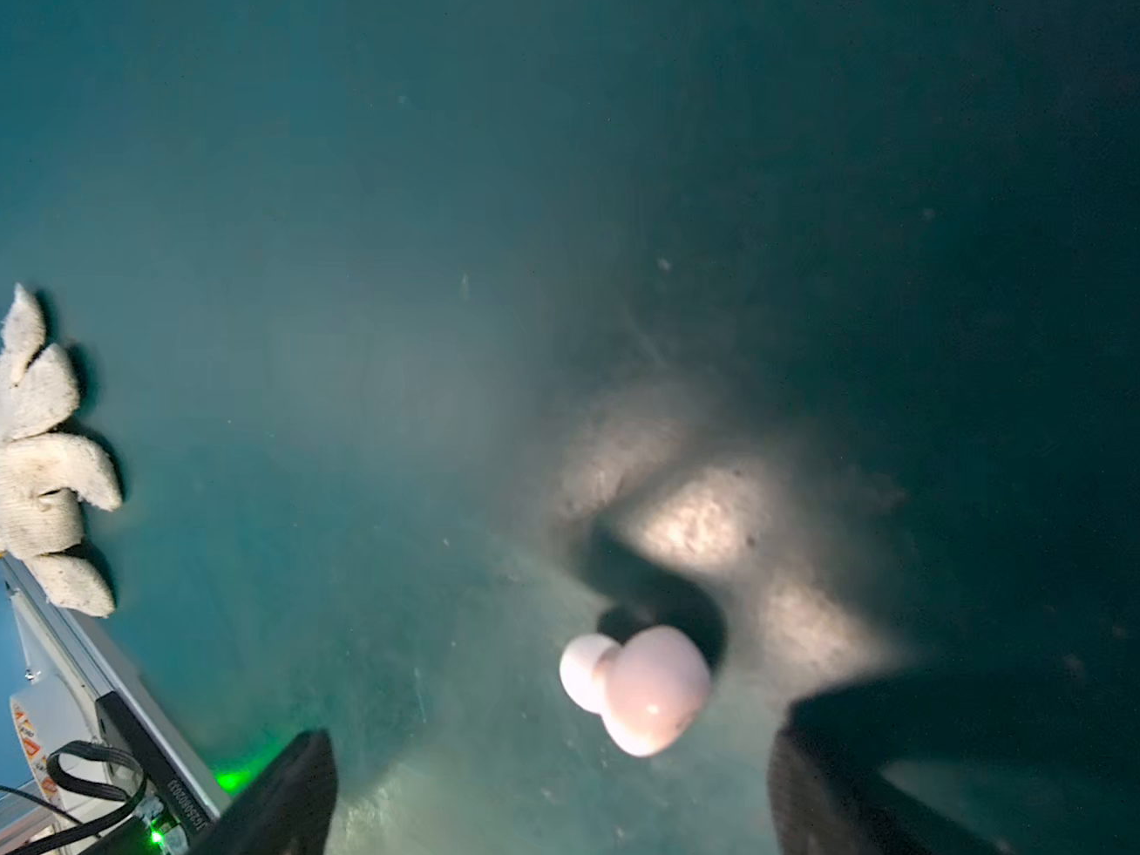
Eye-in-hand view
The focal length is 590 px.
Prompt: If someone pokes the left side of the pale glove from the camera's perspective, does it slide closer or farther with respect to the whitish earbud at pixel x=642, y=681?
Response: closer

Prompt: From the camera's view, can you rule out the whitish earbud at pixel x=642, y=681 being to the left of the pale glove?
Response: yes

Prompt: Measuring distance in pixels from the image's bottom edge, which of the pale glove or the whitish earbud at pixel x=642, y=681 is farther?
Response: the pale glove

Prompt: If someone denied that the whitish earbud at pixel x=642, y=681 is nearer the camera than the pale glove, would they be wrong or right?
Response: wrong

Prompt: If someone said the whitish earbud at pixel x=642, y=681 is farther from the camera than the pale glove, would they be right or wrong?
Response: wrong

